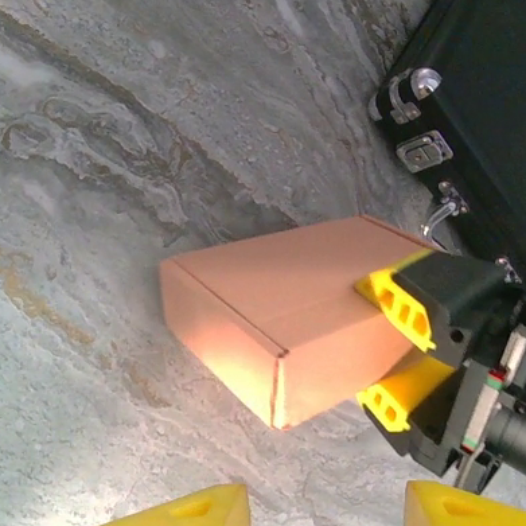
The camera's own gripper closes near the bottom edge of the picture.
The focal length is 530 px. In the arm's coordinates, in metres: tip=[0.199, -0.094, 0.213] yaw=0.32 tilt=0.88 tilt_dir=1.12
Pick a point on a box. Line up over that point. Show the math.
Box: pixel (285, 314)
Going straight down, the gripper lands at: (47, 431)
Error right in the image ≈ 0.077 m
Error up in the image ≈ 0.055 m
Image right, in the arm's axes = (cos(yaw), sin(yaw)) = (cos(0.32), sin(0.32)) = (0.949, 0.315)
Image up, in the arm's axes = (-sin(yaw), cos(yaw)) = (-0.315, 0.949)
Move = error right × image right + error up × image up = 0.077 × (0.949, 0.315) + 0.055 × (-0.315, 0.949) = (0.056, 0.076) m
New position = tip + move = (0.199, -0.094) + (0.056, 0.076) = (0.255, -0.018) m
Distance to move = √(0.056² + 0.076²) = 0.094 m
Lined up before the move (within 0.02 m)? 0.094 ≥ 0.02, so no
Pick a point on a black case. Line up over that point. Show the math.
Black case: pixel (513, 139)
Going straight down, the gripper lands at: (47, 431)
Error right in the image ≈ 0.318 m
Error up in the image ≈ 0.222 m
Image right, in the arm's axes = (cos(yaw), sin(yaw)) = (cos(0.32), sin(0.32)) = (0.949, 0.315)
Image up, in the arm's axes = (-sin(yaw), cos(yaw)) = (-0.315, 0.949)
Move = error right × image right + error up × image up = 0.318 × (0.949, 0.315) + 0.222 × (-0.315, 0.949) = (0.232, 0.311) m
New position = tip + move = (0.199, -0.094) + (0.232, 0.311) = (0.431, 0.217) m
Distance to move = √(0.232² + 0.311²) = 0.388 m
Lined up before the move (within 0.02 m)? 0.388 ≥ 0.02, so no
